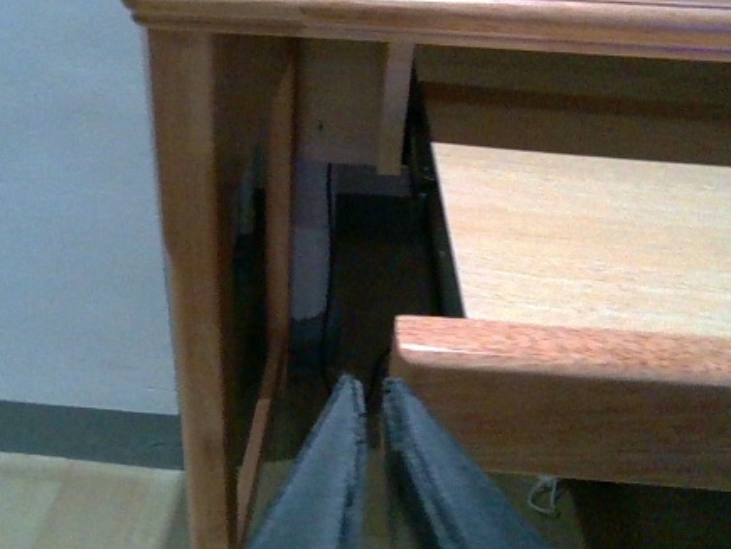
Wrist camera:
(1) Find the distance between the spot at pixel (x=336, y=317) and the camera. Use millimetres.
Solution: 1123 mm
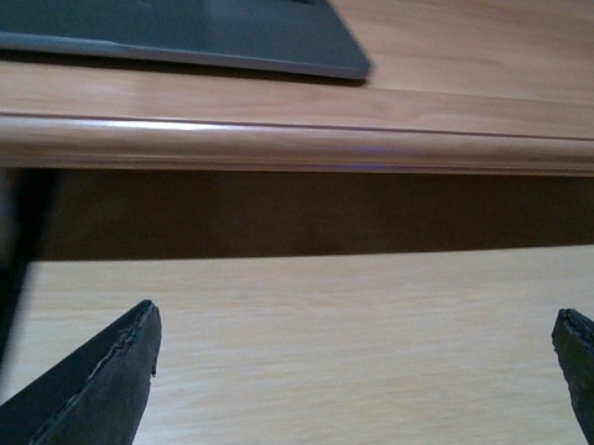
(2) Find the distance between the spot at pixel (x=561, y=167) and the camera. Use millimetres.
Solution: 272 mm
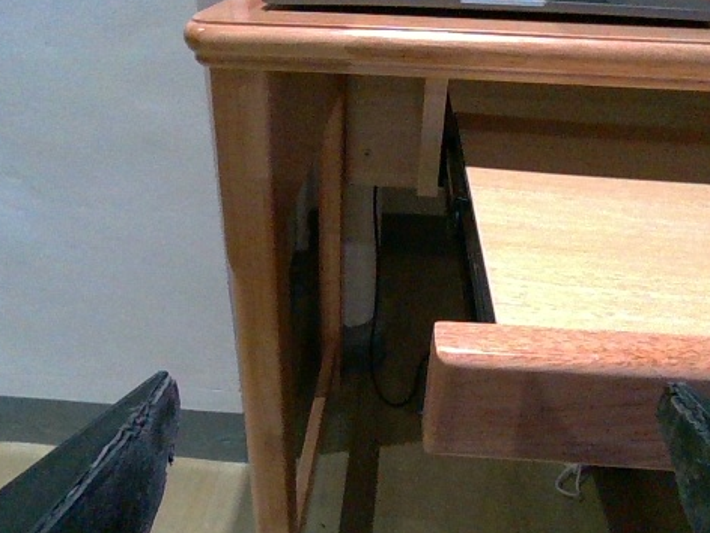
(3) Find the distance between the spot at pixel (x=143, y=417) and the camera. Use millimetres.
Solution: 85 mm
